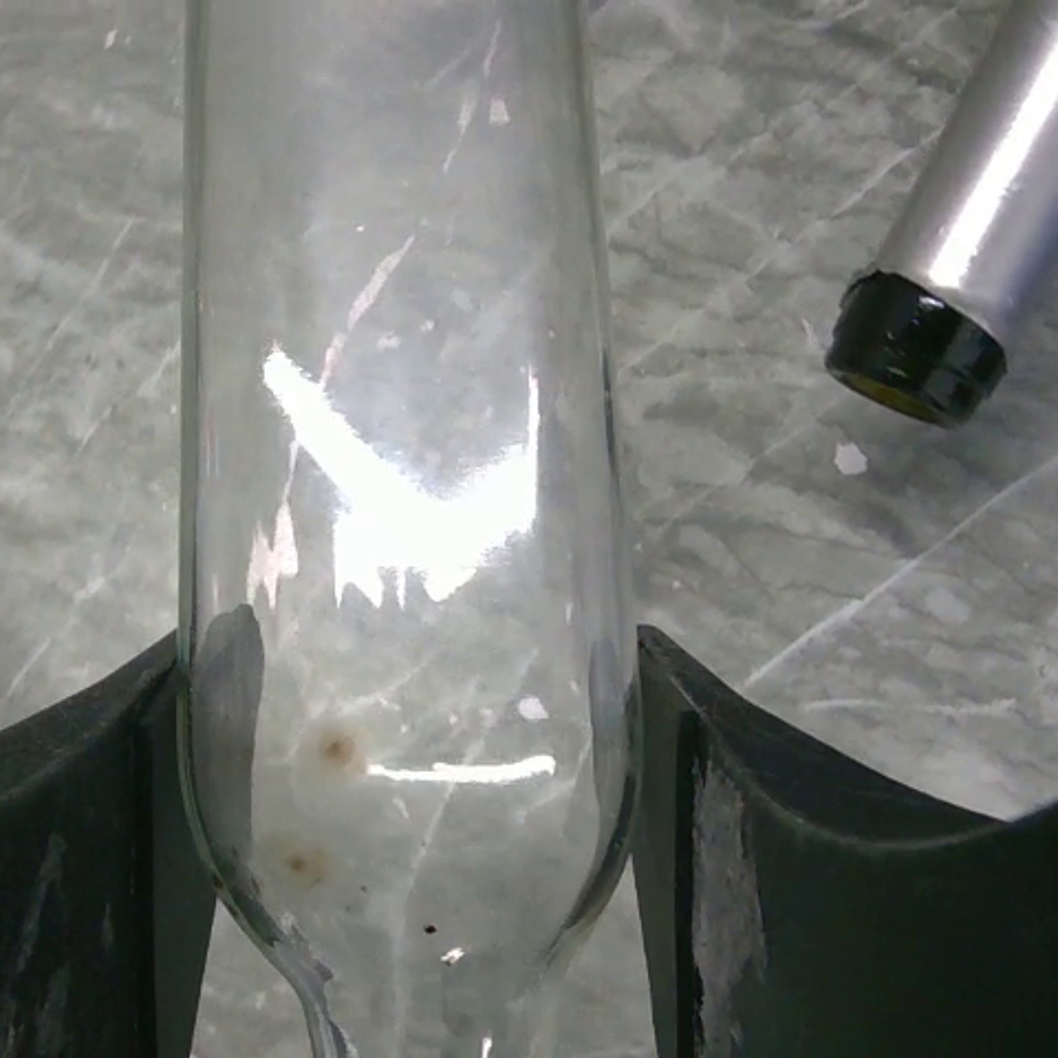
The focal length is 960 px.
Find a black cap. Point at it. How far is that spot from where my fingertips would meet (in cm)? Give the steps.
Where the fingertips would meet: pixel (438, 645), depth ≈ 14.9 cm
Black cap: pixel (915, 358), depth ≈ 16.0 cm
Ahead = object depth - fingertip depth = 16.0 - 14.9 = 1.1 cm
Right of the fingertips ≈ 8.0 cm
Down from the fingertips ≈ -4.7 cm
Distance = √(ahead² + right² + down²) = √(1.1² + 8.0² + (-4.7)²) = 9.3 cm
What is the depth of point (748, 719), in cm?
10.1
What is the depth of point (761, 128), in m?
0.215
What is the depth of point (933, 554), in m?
0.216
